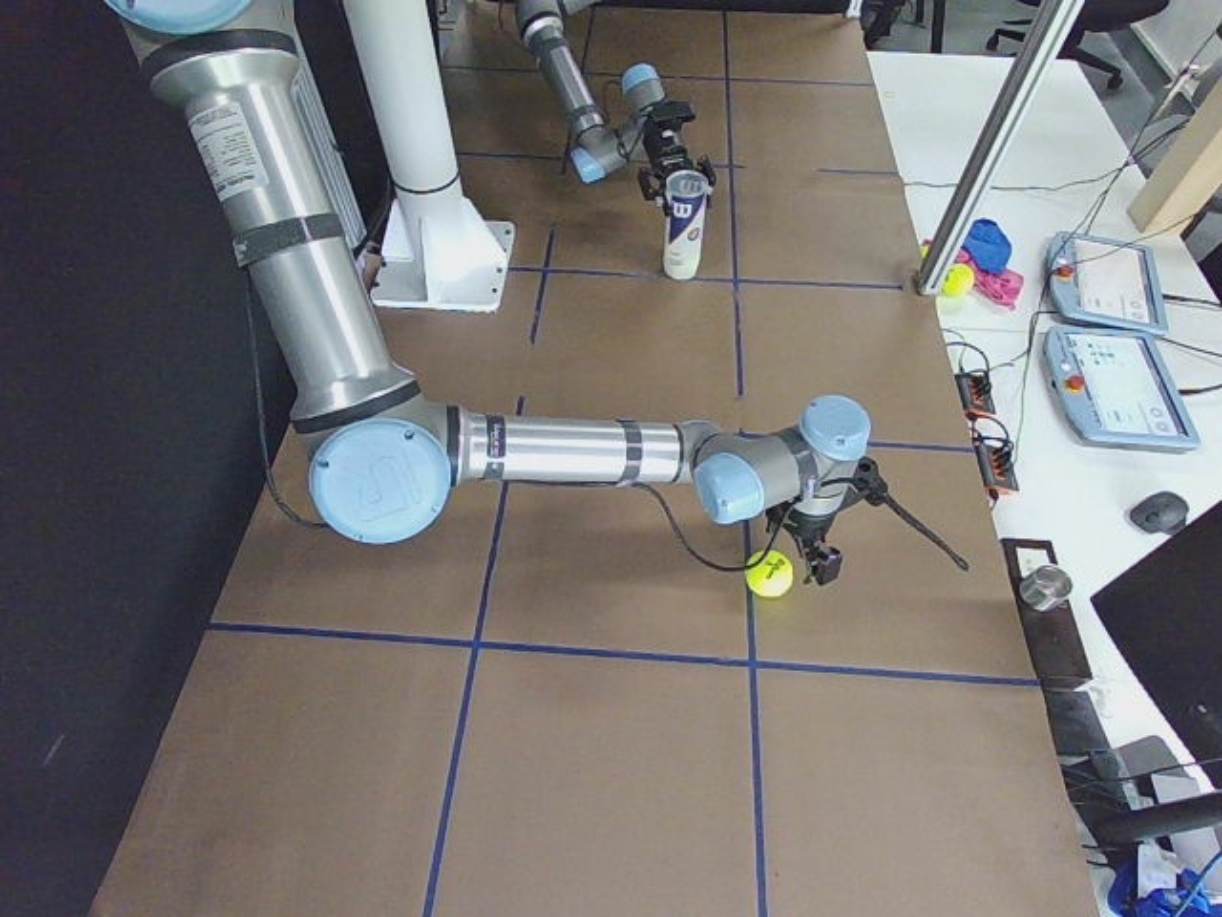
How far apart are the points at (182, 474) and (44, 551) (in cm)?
28.0
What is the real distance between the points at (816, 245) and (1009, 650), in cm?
90.4
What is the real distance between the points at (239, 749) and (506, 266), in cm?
97.9
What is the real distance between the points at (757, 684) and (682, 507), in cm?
29.9
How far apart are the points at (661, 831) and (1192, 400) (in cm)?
135.3
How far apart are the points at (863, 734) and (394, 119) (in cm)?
117.5
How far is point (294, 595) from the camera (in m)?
1.067
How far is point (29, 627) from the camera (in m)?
0.810
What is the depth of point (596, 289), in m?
1.451
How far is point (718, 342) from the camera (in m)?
1.366
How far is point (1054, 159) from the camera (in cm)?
190.0
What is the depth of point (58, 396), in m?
0.821
